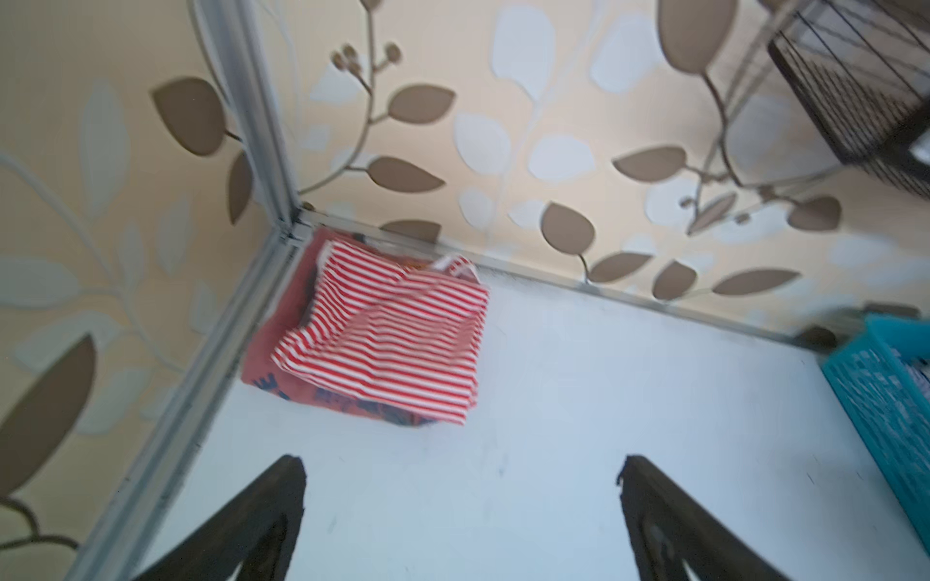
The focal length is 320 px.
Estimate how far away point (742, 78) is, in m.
0.318
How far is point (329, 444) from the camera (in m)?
0.355
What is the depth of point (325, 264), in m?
0.395
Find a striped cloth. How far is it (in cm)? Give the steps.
Location: (389, 342)
Endpoints: (315, 302), (479, 346)
Size in pixels = sqrt((479 - 315)^2 + (346 - 302)^2) = 170 px
True size: about 19.0 cm
Distance = focal length * true size / size in pixels = 320 * 19.0 / 170 = 35.8 cm
